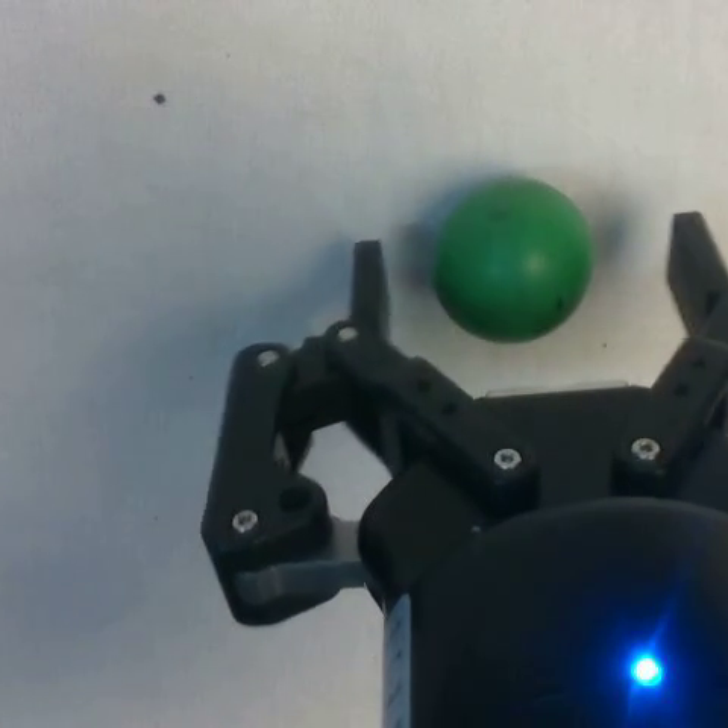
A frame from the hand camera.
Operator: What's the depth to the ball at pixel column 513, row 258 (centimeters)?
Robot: 22.9 centimetres
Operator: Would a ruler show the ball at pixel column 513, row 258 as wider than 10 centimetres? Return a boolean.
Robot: False
